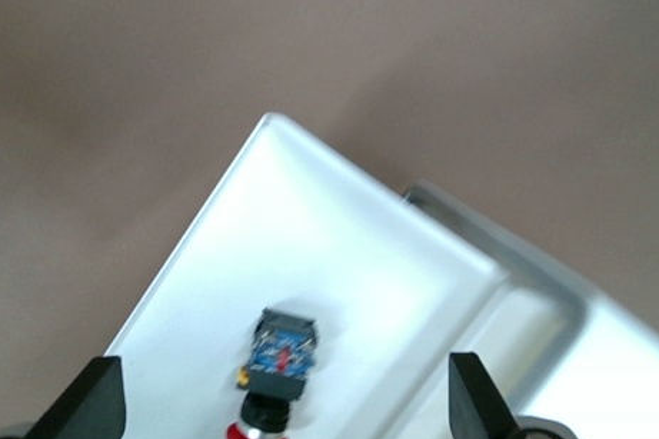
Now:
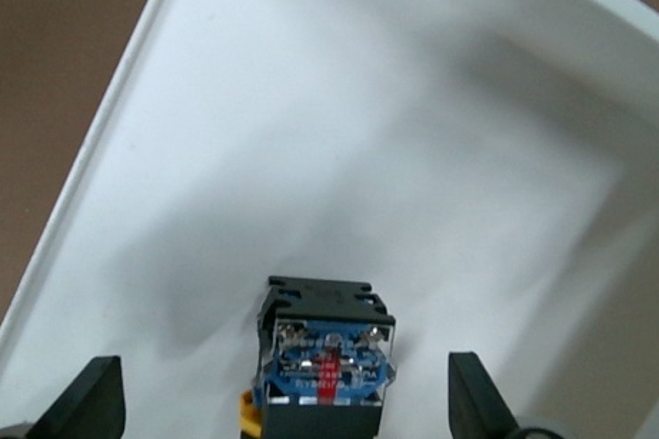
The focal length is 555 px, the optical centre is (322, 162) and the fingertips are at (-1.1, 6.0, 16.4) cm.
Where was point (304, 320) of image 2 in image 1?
[276, 328]
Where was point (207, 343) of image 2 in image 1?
[228, 338]
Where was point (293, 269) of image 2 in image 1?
[277, 307]
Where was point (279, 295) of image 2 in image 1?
[266, 317]
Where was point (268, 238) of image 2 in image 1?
[266, 291]
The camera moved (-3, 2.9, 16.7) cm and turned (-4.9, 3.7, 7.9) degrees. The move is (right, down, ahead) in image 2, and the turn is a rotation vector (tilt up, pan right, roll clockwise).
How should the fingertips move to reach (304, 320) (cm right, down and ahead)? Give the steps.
In image 1: (276, 328)
Lens distortion: small
Corrected for the turn = (276, 328) rotated by (4.9, -3.7, -7.9) degrees = (261, 285)
Shift in x = 261 - 304 = -43 px
Pixels from centre = 261 - 322 = -61 px
Depth = (focal length * move right - pixels from centre * move ahead) / shift = (555 * (-3) - (-61) * 16.7) / (-43) = (-1665 - (-1018.7)) / (-43) = -646.3 / (-43) = 15.0 cm
Right of the camera = (x - centre x) * depth / focal length = (304 - 322) * 15.0 / 555 = -0.5 cm
Down from the camera = (y - centre y) * depth / focal length = (320 - 162) * 15.0 / 555 = 4.3 cm
Offset = (right, down, depth) - fingertips = (-0.5, 4.3, 15.0) - (-1.1, 6.0, 16.4) = (0.6, -1.7, -1.4) cm
Between the fingers? no
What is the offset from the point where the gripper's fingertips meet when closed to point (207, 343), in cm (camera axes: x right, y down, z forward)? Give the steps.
In image 1: (228, 338)
Lens distortion: small
Corrected for the turn = (228, 338) rotated by (4.9, -3.7, -7.9) degrees = (215, 302)
Shift in y = 302 - 343 = -41 px
Pixels from centre = 302 - 162 = 140 px
Depth = (focal length * move down - pixels from centre * move ahead) / shift = (555 * 2.9 - 140 * 16.7) / (-41) = (1609.5 - 2338) / (-41) = -728.5 / (-41) = 17.8 cm
Right of the camera = (x - centre x) * depth / focal length = (207 - 322) * 17.8 / 555 = -3.7 cm
Down from the camera = (y - centre y) * depth / focal length = (343 - 162) * 17.8 / 555 = 5.8 cm
Offset = (right, down, depth) - fingertips = (-3.7, 5.8, 17.8) - (-1.1, 6.0, 16.4) = (-2.6, -0.2, 1.4) cm
Between the fingers? maybe
